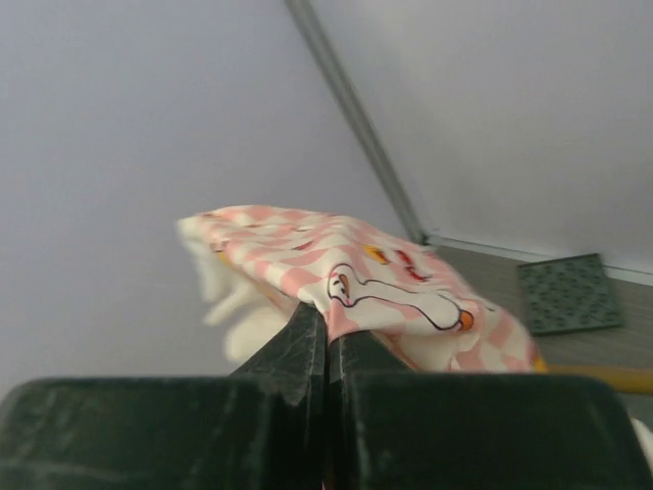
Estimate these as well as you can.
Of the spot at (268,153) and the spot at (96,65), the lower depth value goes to the spot at (96,65).
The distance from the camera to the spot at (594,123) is 53.5cm.
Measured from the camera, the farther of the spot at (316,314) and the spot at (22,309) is the spot at (22,309).
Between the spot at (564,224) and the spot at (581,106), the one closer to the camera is the spot at (581,106).
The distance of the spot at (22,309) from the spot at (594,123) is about 71.8cm.
